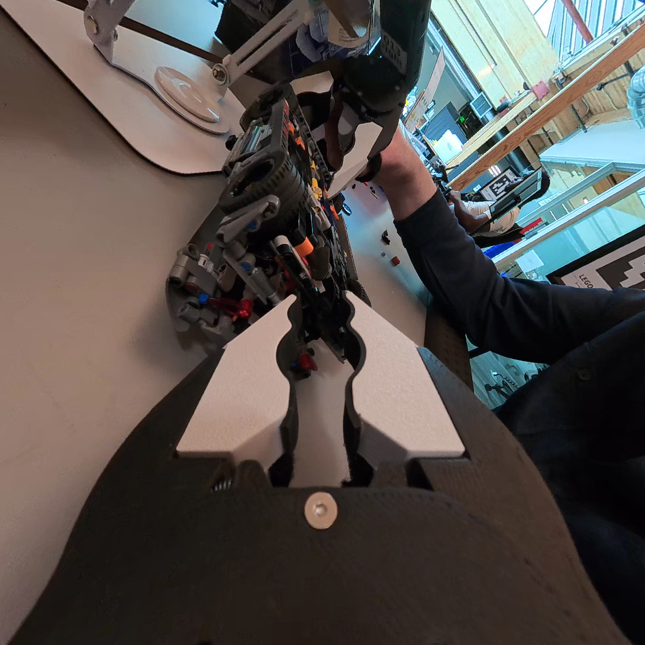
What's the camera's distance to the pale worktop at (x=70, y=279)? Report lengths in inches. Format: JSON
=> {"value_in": 5.3}
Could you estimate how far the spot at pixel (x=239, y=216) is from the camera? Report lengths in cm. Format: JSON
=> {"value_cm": 12.2}
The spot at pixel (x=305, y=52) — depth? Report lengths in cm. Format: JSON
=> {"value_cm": 52.1}
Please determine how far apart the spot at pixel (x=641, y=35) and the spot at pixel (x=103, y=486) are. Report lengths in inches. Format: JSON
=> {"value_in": 190.8}
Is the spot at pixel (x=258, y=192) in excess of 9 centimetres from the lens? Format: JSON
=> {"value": true}
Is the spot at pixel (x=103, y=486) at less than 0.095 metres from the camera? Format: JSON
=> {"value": true}
